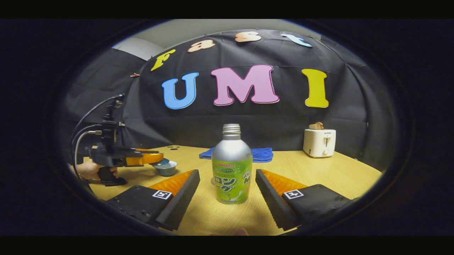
Can I get the width of the bottle? Reply in plain English.
=> 68 millimetres
Find the distance between the green label @ (231,172) and the bottle @ (232,153). Reply in plain English.
=> I'd say 36 millimetres.
At what distance from the camera does the bottle appear? Reply in plain English.
=> The camera is 176 millimetres from the bottle.
